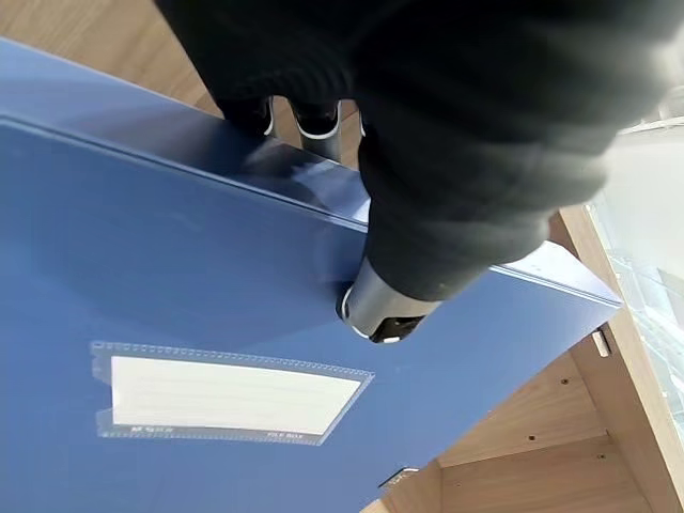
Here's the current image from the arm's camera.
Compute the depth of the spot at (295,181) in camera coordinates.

10 cm

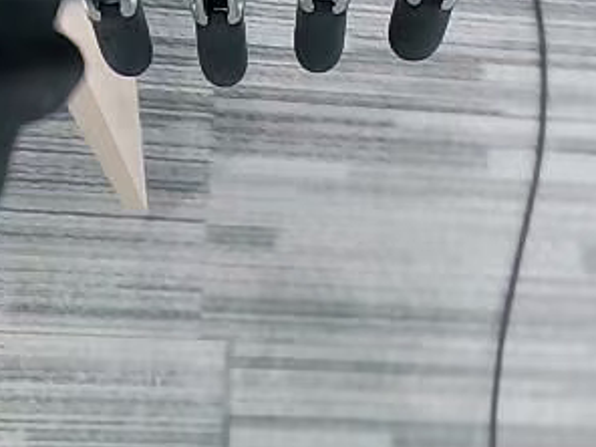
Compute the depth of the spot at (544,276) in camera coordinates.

66 cm

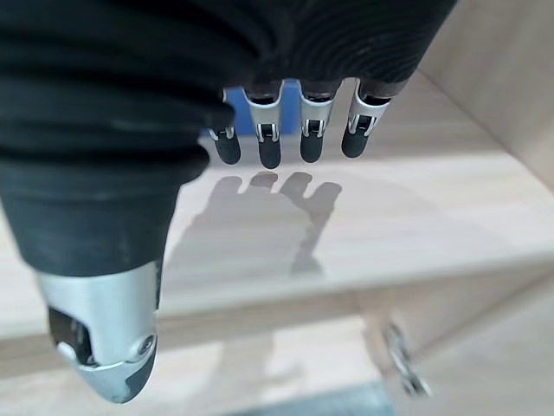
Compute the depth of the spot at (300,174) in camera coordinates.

19 cm

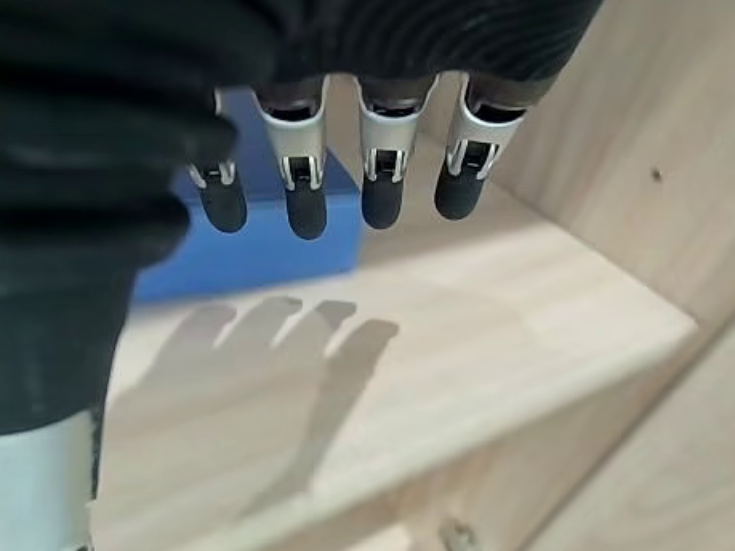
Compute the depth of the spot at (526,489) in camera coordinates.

35 cm

